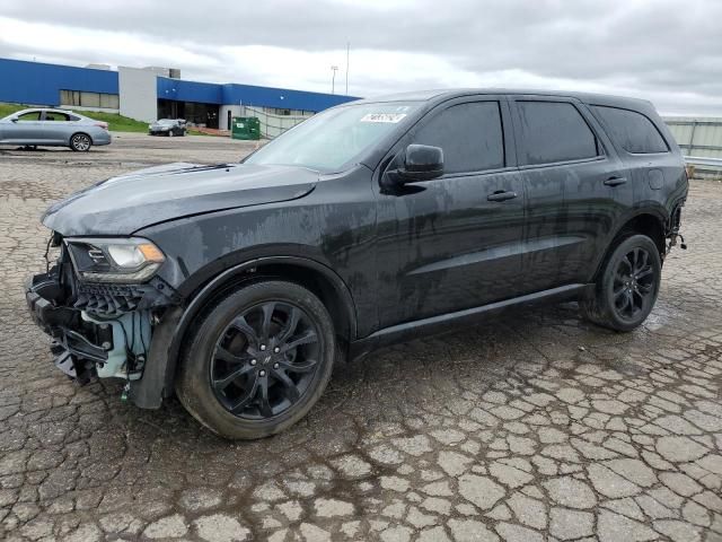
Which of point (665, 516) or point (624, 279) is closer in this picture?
point (665, 516)

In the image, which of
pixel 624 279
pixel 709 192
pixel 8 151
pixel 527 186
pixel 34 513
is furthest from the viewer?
pixel 8 151

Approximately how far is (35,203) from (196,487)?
8.31 m

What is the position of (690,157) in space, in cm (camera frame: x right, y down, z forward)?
(1082, -372, 2000)

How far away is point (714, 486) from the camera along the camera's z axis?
2.80 metres

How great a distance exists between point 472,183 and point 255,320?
1.52 m

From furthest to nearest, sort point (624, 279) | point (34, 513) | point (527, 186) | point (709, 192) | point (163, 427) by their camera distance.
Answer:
point (709, 192)
point (624, 279)
point (527, 186)
point (163, 427)
point (34, 513)

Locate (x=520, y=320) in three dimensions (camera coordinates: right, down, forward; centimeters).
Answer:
(132, 41, 506)

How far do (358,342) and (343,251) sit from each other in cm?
54

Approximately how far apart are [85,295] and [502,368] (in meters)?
2.62

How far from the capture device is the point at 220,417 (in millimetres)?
2852

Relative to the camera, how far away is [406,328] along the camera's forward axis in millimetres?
3439

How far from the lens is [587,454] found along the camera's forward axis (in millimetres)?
3025

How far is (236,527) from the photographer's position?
2420 millimetres

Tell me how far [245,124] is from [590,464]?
42988mm

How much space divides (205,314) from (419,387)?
1521mm

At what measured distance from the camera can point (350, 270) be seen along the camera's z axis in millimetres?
3123

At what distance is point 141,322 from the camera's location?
106 inches

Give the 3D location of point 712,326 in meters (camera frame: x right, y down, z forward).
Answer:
(2.95, 0.47, 5.12)

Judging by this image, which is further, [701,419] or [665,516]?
[701,419]

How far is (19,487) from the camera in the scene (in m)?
2.60

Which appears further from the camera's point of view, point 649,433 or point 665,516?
point 649,433

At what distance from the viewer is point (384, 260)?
323 centimetres
